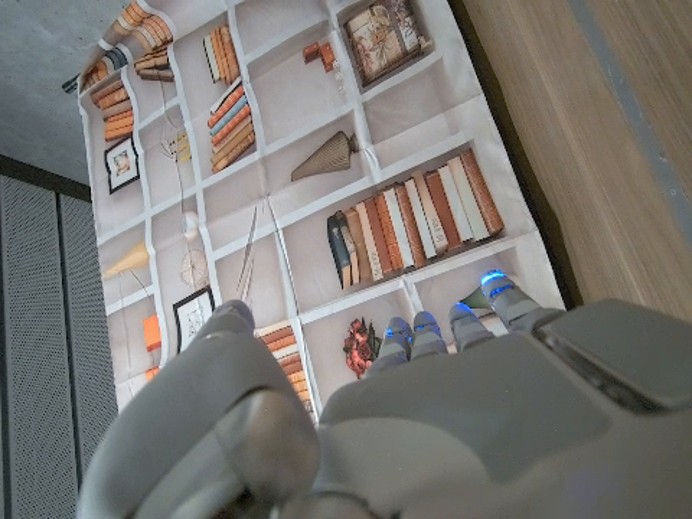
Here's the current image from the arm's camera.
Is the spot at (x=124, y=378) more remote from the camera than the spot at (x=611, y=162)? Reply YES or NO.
YES
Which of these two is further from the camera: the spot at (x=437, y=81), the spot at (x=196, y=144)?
The spot at (x=196, y=144) is further away.
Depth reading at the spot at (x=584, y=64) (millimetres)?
Roughly 299mm.
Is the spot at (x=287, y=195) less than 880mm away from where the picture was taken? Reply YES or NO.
YES
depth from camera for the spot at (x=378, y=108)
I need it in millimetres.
About 567mm.
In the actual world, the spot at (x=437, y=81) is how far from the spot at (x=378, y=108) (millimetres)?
Just about 101mm.
